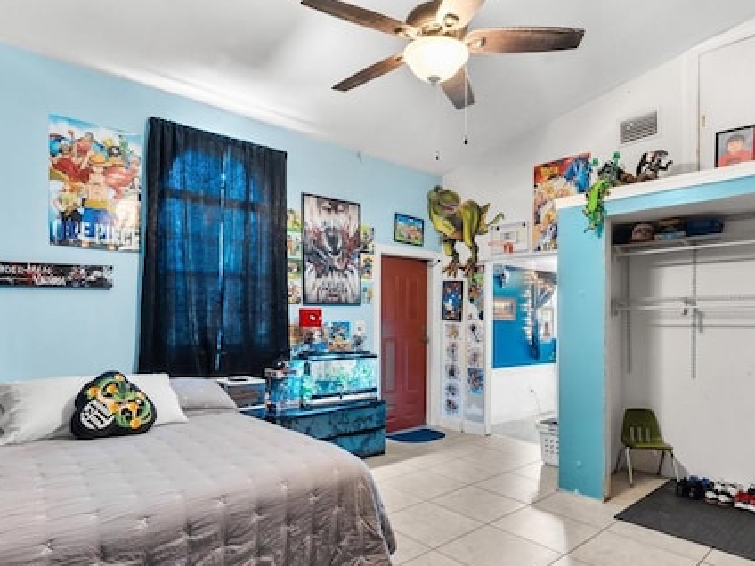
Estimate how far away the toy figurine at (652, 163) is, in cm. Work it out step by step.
Edge pixels: (637, 164), (673, 164)
Real size ≈ 25.6 cm
Size in the image = 673 − 637 = 36 px
Focal length ≈ 470 px
Depth = focal length × real size ÷ size in the image = 470 × 25.6 ÷ 36 = 334.2 cm
